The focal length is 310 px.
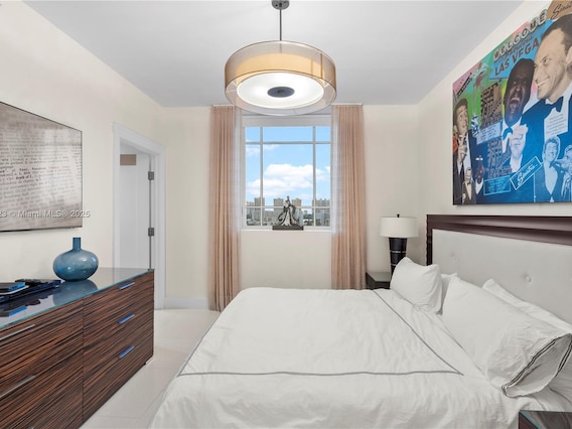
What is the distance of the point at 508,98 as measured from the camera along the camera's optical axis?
82.2 inches

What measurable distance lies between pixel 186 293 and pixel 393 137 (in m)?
3.39

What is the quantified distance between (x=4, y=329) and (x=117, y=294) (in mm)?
841

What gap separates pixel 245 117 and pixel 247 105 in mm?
2077

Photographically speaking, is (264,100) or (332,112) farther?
(332,112)

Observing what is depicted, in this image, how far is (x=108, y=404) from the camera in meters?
2.07

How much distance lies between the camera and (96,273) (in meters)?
2.42

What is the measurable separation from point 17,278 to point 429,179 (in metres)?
3.82

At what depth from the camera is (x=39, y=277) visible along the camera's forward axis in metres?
2.16

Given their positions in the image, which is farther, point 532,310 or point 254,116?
point 254,116

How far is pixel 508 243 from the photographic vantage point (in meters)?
1.96

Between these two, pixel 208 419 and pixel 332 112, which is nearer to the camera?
pixel 208 419

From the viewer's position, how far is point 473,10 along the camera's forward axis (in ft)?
6.95

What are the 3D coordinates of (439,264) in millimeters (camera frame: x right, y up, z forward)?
(1446, -470, 2898)

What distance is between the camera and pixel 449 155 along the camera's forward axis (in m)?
3.02

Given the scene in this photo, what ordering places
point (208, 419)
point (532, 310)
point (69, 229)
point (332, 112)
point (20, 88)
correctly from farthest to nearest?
point (332, 112)
point (69, 229)
point (20, 88)
point (532, 310)
point (208, 419)

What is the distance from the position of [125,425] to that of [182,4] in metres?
2.74

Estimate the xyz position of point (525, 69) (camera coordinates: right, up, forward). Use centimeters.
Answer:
(149, 90, 193)

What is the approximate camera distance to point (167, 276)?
4.07 metres

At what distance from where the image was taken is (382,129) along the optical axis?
12.9ft

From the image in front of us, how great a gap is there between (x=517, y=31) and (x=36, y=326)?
332 cm

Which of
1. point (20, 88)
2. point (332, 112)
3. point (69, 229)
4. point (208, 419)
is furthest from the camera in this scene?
point (332, 112)

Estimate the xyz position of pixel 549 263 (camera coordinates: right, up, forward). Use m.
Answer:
(1.38, -0.26, 1.61)
